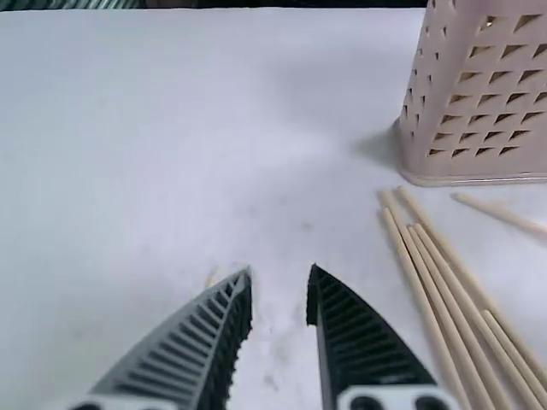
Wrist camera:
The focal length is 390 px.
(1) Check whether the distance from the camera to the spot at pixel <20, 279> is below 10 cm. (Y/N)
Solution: N.
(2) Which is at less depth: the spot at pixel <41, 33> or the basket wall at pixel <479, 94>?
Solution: The basket wall at pixel <479, 94>.
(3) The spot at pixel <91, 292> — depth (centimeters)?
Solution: 22.8 cm.
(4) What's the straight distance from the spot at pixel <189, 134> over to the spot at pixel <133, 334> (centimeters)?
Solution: 14.1 cm.
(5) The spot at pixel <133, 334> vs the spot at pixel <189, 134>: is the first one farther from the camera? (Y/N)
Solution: N.
